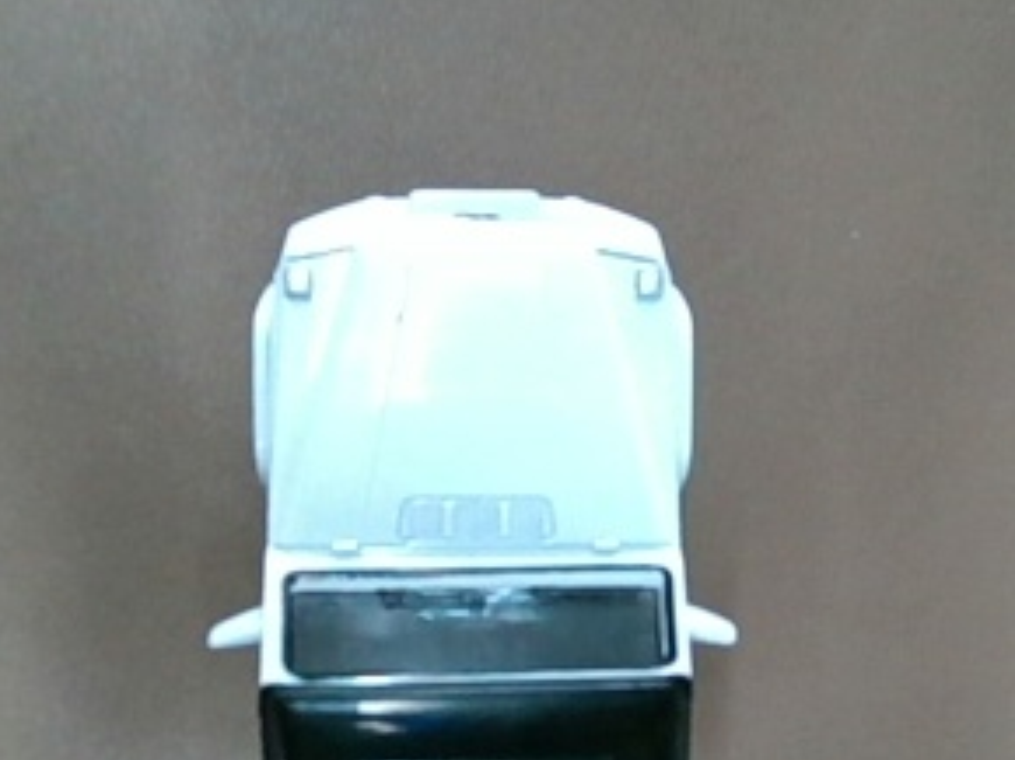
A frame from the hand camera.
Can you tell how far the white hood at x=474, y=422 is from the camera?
14.9 centimeters
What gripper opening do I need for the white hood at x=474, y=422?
5.0 centimeters
